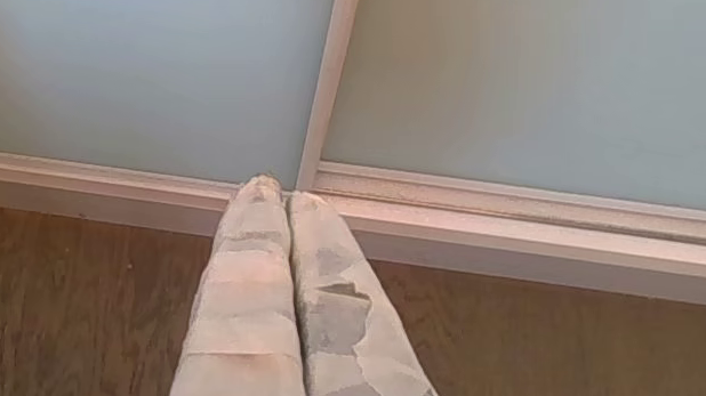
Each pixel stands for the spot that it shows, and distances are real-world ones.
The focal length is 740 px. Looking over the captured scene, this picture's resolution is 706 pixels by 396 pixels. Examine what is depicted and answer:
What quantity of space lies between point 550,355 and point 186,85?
461mm

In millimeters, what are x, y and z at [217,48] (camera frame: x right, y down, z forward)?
(-104, -113, 556)

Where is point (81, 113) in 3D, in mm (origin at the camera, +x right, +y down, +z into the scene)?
(-242, -77, 633)

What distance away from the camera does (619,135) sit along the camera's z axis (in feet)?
2.07

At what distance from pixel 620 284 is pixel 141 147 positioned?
0.51 metres

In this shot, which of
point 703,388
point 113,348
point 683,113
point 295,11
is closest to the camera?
point 295,11

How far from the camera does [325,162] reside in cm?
68.0

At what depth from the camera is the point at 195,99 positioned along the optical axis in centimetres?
60.9

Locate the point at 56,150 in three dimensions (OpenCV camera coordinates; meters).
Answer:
(-0.290, -0.048, 0.687)

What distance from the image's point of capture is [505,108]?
606 mm

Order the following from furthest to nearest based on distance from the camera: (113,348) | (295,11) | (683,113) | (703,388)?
(703,388) → (113,348) → (683,113) → (295,11)

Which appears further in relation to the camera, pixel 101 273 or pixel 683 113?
pixel 101 273

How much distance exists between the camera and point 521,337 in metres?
0.79

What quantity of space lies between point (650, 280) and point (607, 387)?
118mm

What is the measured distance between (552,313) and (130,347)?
1.437 ft

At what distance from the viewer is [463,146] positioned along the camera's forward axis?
2.124ft

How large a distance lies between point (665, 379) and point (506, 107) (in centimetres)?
37.5

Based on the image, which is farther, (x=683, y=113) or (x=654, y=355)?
(x=654, y=355)

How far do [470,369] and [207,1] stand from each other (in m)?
0.45

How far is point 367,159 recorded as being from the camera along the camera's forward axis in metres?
0.67

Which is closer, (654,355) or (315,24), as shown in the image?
(315,24)

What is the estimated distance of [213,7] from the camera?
1.704 ft

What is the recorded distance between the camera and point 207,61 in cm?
56.6
